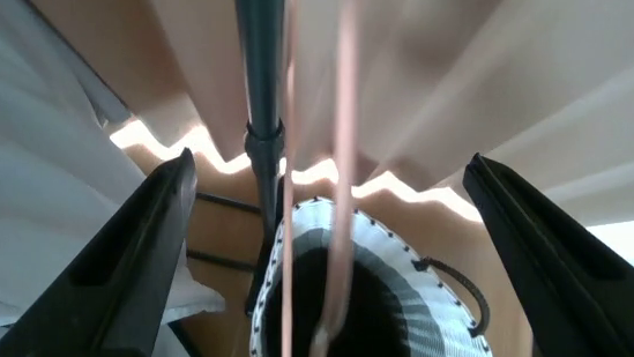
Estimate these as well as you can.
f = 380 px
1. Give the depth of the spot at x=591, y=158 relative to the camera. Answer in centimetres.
74.4
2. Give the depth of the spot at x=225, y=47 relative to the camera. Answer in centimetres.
53.5
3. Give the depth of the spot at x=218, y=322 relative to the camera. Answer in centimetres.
96.9
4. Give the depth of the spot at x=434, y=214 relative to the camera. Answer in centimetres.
114.9
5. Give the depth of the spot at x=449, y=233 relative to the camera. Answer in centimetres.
114.4
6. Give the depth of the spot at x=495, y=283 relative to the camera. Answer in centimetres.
113.4
